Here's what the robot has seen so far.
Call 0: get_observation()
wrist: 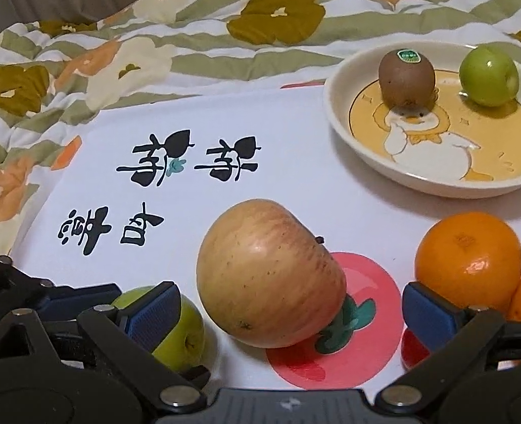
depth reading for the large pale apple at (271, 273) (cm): 15
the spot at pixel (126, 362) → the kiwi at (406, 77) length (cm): 28
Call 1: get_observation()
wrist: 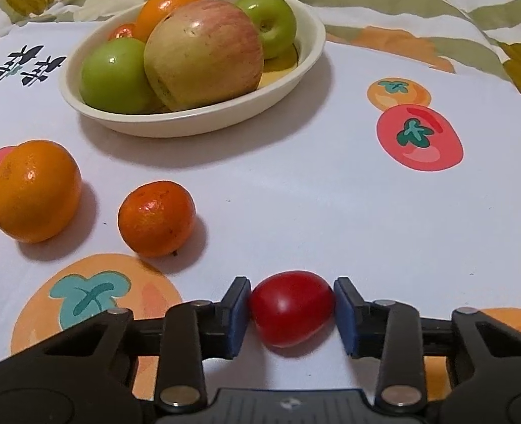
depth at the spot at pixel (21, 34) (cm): 38
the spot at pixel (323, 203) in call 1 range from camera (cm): 20
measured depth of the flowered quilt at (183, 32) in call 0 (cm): 90
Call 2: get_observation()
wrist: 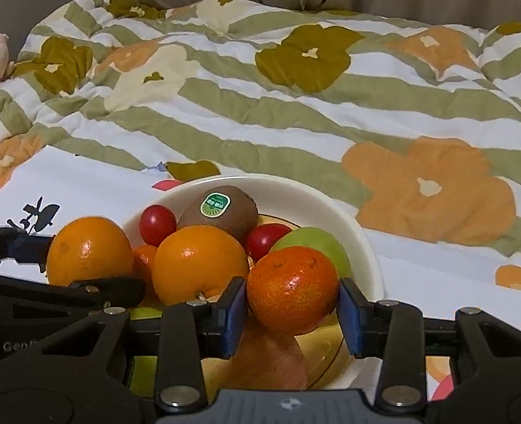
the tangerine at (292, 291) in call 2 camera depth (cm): 12
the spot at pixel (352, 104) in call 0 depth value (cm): 30
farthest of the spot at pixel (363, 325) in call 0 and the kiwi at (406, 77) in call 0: kiwi at (406, 77) in call 0
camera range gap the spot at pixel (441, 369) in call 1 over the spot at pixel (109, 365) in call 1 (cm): 6
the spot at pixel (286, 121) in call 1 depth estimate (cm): 24
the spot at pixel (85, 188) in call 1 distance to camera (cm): 21
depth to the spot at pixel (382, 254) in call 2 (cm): 27
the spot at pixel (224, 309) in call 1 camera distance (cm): 11
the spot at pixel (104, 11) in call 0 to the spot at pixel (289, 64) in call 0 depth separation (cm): 56
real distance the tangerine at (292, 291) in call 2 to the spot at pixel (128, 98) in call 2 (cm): 86
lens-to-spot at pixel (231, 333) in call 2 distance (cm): 10
